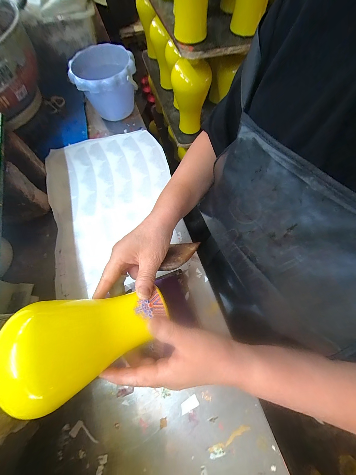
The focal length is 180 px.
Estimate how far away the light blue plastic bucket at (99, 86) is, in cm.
50.1
